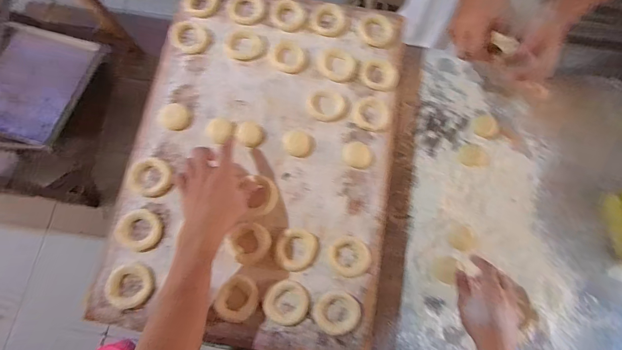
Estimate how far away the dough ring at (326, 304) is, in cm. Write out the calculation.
Endpoints: (311, 313), (361, 313)
Actual size ≈ 7.4 cm
Size in pixels = 361 − 311 = 50 px
Focal length ≈ 320 px
Depth = focal length × actual size / size in pixels = 320 × 7.4 / 50 = 47.4 cm
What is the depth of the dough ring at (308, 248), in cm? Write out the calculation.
Endpoints: (275, 248), (318, 248)
Actual size ≈ 6.8 cm
Size in pixels = 318 − 275 = 43 px
Depth = focal length × actual size / size in pixels = 320 × 6.8 / 43 = 50.6 cm
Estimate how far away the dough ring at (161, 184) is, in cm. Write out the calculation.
Endpoints: (127, 177), (172, 177)
Actual size ≈ 7.3 cm
Size in pixels = 172 − 127 = 45 px
Depth = focal length × actual size / size in pixels = 320 × 7.3 / 45 = 51.9 cm
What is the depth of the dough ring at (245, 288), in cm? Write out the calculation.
Endpoints: (236, 274), (236, 323)
Actual size ≈ 7.4 cm
Size in pixels = 323 − 274 = 49 px
Depth = focal length × actual size / size in pixels = 320 × 7.4 / 49 = 48.3 cm
